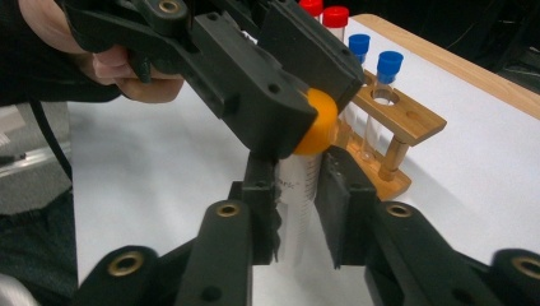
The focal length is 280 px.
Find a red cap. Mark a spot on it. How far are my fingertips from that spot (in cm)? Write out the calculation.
Where the fingertips would meet: at (291, 174), depth: about 11.2 cm
Red cap: at (336, 13), depth: about 22.1 cm
Forward = object depth - fingertip depth = 22.1 - 11.2 = 10.9 cm
Right of the fingertips: about 4.5 cm
Down from the fingertips: about -12.1 cm
Total distance = sqrt(forward^2 + right^2 + down^2) = sqrt(10.9^2 + 4.5^2 + (-12.1)^2) = 16.9 cm
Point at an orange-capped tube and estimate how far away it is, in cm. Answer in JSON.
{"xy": [325, 119], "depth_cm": 7.8}
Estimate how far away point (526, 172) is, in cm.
27.7
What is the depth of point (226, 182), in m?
0.27
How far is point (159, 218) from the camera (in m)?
0.24
